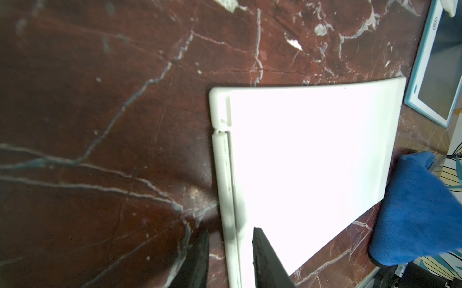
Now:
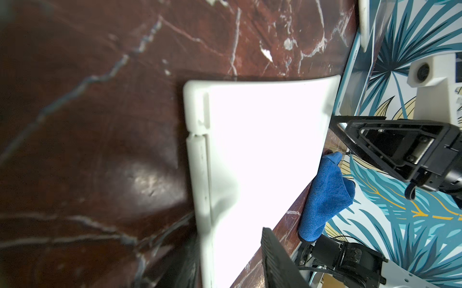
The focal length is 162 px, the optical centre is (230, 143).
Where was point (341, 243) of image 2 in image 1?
[449, 280]
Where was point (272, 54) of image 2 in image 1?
[301, 43]
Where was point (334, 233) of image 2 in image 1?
[440, 268]
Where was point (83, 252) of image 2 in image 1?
[147, 207]
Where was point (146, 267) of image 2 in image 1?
[191, 235]
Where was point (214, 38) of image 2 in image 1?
[237, 39]
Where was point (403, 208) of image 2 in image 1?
out of view
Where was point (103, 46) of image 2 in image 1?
[155, 59]
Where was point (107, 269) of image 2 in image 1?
[163, 227]
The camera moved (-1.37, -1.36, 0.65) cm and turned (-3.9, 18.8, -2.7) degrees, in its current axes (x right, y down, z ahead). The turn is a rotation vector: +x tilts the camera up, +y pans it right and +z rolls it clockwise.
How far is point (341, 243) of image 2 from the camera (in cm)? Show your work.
Match in image 1: (449, 280)
Lens distortion: small, but non-square pixels can throw off triangulation
Depth ≈ 41.9 cm
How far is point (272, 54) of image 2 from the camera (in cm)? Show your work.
Match in image 1: (301, 43)
Lens distortion: small, but non-square pixels can throw off triangulation
Depth ≈ 10.5 cm
